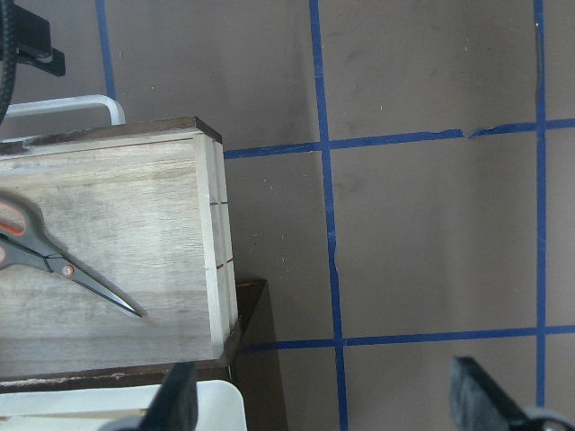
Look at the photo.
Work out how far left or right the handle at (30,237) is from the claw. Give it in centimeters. About 25.3 cm to the left.
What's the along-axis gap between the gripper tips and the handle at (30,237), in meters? About 0.224 m, forward only.
